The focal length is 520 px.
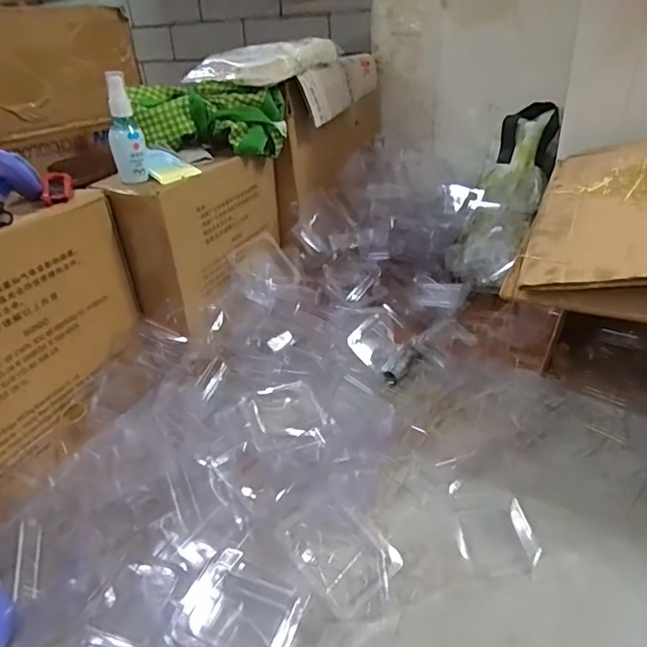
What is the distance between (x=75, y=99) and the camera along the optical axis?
766 millimetres

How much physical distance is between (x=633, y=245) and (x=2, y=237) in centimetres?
61.5

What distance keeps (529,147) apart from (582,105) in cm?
10.1

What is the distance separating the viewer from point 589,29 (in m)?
0.75

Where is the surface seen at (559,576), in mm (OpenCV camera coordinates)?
(205, 220, 448)

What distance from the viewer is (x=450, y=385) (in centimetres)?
67.2

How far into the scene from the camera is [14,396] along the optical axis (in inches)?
21.01

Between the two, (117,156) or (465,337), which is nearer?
(117,156)

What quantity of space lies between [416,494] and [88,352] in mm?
412

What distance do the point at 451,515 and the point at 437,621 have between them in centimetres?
11.2

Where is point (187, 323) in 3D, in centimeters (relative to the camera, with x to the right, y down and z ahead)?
(-17.9, -0.1, 67.7)

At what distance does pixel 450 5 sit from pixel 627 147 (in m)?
0.44

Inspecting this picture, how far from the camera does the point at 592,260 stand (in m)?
0.51

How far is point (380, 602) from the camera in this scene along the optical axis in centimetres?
43.3

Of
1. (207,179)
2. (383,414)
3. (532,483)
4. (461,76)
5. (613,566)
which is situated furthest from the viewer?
(461,76)

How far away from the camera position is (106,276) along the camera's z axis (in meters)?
0.63

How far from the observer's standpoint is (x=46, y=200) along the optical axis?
55.7 centimetres

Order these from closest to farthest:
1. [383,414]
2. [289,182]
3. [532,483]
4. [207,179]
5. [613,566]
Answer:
[613,566]
[532,483]
[383,414]
[207,179]
[289,182]

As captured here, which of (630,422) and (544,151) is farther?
(544,151)

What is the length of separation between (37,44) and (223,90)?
27.5cm

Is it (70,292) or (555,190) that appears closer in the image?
(70,292)

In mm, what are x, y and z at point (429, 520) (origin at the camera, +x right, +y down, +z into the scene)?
(105, 194, 508)

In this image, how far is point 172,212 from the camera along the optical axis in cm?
62.3
